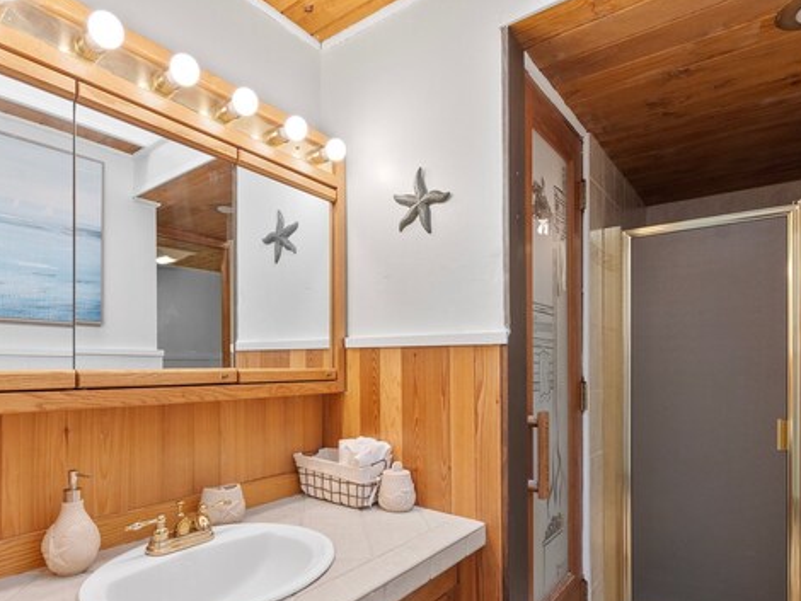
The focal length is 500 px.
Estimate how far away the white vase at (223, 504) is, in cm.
131.2
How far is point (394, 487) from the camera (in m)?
1.419
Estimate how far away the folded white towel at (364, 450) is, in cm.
150.0
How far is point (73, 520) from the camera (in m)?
1.011
